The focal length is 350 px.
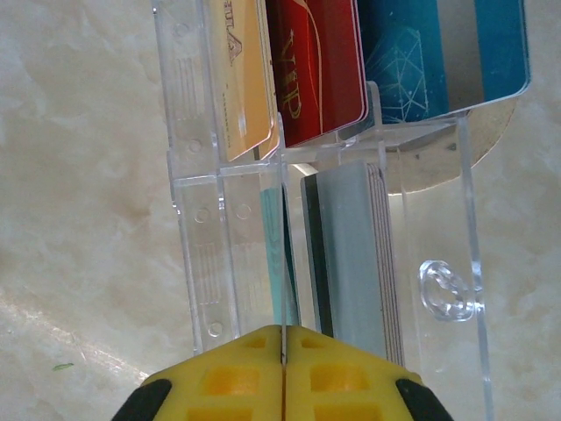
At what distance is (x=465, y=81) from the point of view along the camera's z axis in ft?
0.28

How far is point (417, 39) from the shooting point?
92 mm

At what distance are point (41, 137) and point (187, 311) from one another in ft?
0.40

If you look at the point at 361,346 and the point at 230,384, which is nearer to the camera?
the point at 230,384

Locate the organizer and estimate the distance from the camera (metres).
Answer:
[202, 219], 0.182 metres

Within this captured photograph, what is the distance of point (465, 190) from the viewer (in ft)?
0.61

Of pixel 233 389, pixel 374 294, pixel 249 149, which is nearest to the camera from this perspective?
pixel 233 389

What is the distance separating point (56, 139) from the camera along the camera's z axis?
0.18 m

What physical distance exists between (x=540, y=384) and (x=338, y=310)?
0.528ft

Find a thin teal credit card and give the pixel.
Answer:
(283,281)

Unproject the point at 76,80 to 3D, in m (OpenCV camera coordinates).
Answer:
(-0.109, -0.071, 0.182)

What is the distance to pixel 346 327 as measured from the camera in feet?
0.36

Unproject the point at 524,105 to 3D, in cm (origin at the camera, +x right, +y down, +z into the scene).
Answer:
(13.3, -5.9, 18.6)

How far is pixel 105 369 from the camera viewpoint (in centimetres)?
18.6

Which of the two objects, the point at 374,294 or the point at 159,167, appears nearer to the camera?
the point at 374,294

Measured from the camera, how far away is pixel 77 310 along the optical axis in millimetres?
185

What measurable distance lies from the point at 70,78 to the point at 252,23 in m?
0.12

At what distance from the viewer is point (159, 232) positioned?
185mm

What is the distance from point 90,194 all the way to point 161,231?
43 millimetres
